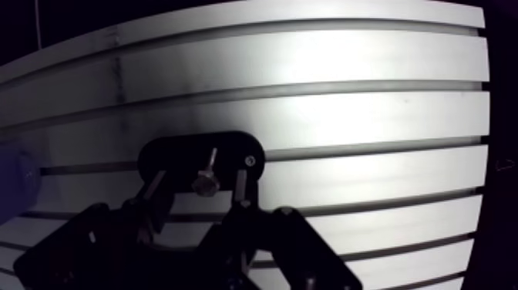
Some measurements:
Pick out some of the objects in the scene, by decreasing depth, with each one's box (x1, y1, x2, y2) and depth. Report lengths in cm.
blue plastic object: [0, 143, 41, 224]; 23.8 cm
metal bolt: [192, 148, 220, 197]; 18.4 cm

